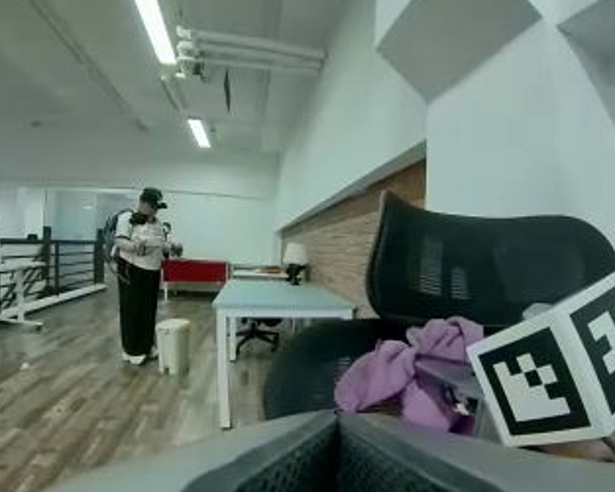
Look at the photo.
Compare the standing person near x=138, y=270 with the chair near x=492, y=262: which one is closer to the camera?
The chair.
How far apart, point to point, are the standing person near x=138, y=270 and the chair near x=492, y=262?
261 centimeters.
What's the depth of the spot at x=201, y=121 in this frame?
417 centimeters.
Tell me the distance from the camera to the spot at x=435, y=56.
63 centimeters.
